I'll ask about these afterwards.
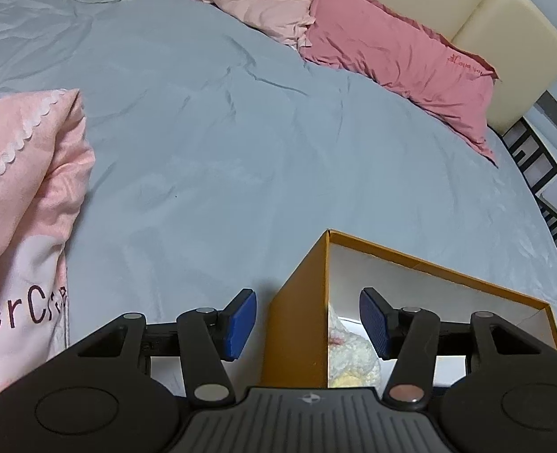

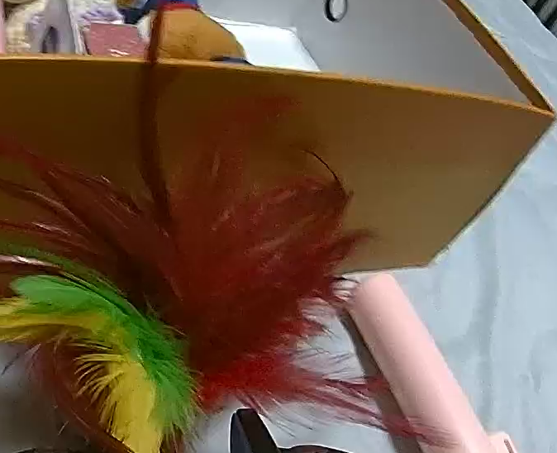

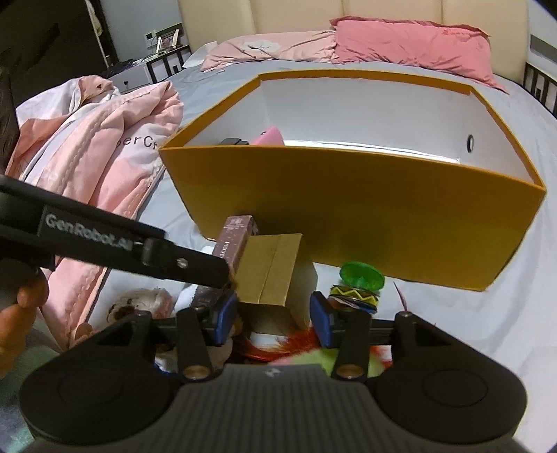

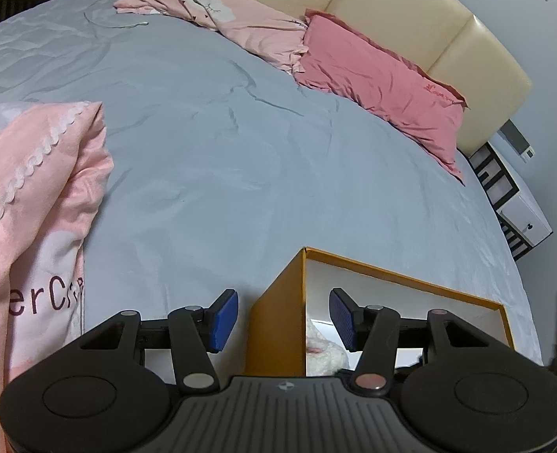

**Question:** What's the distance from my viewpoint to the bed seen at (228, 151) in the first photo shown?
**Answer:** around 40.9 cm

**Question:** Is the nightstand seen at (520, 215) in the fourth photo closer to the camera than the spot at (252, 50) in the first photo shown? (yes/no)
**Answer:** no

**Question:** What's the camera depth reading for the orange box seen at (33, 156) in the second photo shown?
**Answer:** around 16.8 cm

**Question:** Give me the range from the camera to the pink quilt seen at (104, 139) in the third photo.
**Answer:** around 30.2 cm

